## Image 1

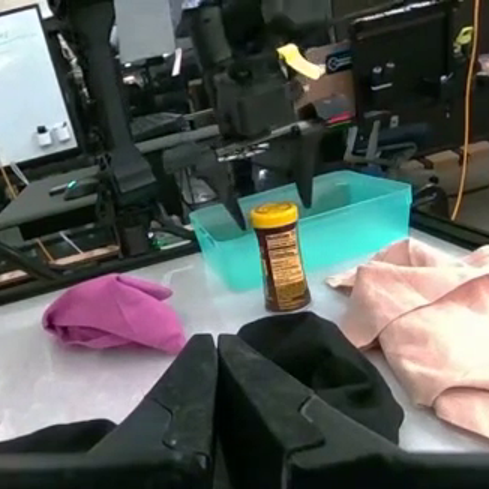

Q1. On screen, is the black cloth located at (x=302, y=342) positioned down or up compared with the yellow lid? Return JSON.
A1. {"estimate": "down"}

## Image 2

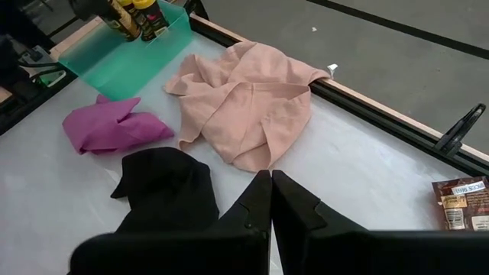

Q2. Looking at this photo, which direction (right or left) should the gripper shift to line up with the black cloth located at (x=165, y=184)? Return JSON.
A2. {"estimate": "left"}

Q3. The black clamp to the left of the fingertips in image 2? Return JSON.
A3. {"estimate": false}

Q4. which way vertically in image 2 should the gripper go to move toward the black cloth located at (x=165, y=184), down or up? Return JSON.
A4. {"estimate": "down"}

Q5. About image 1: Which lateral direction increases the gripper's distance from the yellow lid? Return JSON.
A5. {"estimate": "left"}

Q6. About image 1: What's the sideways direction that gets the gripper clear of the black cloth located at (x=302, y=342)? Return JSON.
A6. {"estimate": "left"}

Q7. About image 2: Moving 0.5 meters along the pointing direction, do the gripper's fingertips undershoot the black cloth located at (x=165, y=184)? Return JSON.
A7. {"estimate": false}

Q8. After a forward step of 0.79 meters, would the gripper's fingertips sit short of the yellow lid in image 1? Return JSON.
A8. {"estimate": false}

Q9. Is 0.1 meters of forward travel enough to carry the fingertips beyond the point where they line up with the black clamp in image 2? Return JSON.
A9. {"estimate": false}

